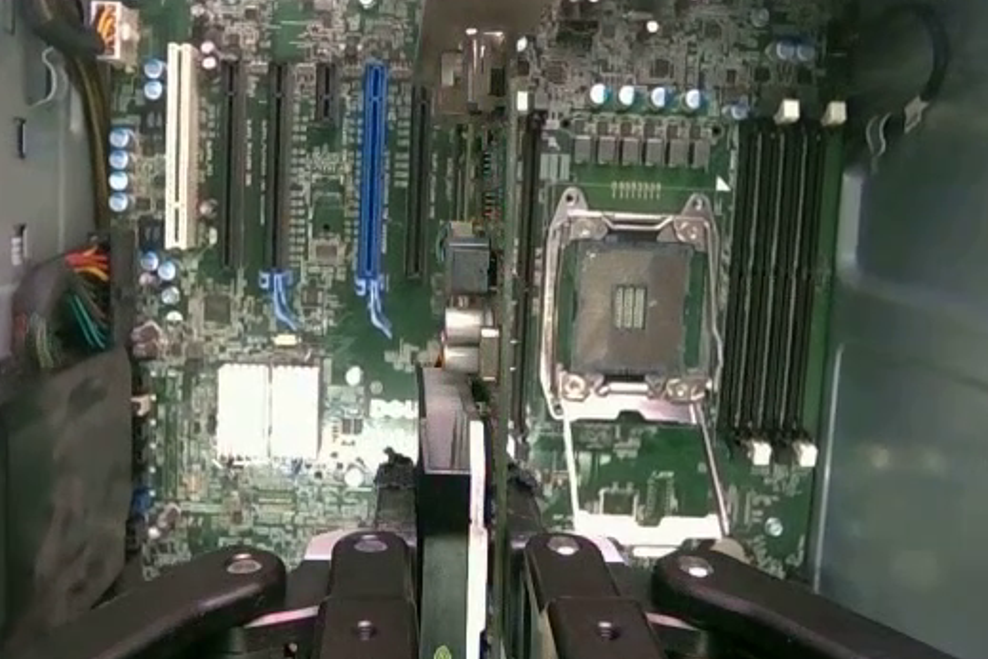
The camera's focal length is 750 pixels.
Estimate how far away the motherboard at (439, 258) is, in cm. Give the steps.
True size ≈ 30.6 cm
Edges: (138, 258), (830, 258)
Size in the image = 830 − 138 = 692 px
Depth = focal length × true size ÷ size in the image = 750 × 30.6 ÷ 692 = 33.2 cm
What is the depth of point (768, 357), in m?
0.334
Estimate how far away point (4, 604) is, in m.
0.217
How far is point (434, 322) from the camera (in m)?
0.333
